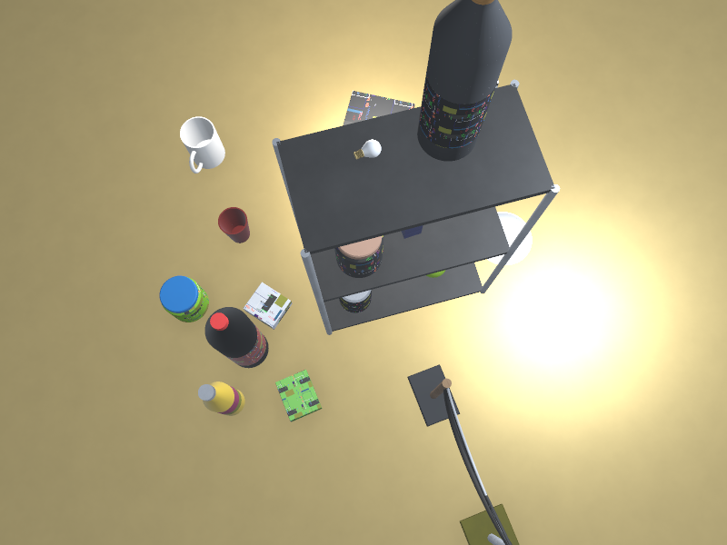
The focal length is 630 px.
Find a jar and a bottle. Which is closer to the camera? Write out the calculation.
Jar: at (184, 299), depth ≈ 136.4 cm
Bottle: at (222, 398), depth ≈ 123.6 cm
Compare the depths: 123.6 < 136.4
Closer to the camera: bottle
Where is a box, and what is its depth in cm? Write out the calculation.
Position in the image: (267, 305)
Opposite edges: (253, 295), (282, 316)
Apparent size = sqrt((282 - 253)^2 + (316 - 295)^2) = 36 px
Real size ≈ 8.4 cm
Distance from the camera = focal length * real size / apparent size = 630 * 8.4 / 36 = 147.0 cm
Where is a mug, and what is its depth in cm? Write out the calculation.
Position in the image: (200, 136)
Opposite edges: (194, 117), (210, 168)
Apparent size = sqrt((210 - 194)^2 + (168 - 117)^2) = 53 px
Real size ≈ 12.5 cm
Distance from the camera = focal length * real size / apparent size = 630 * 12.5 / 53 = 148.6 cm
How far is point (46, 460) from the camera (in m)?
1.368
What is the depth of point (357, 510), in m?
1.336
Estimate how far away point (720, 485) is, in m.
1.347
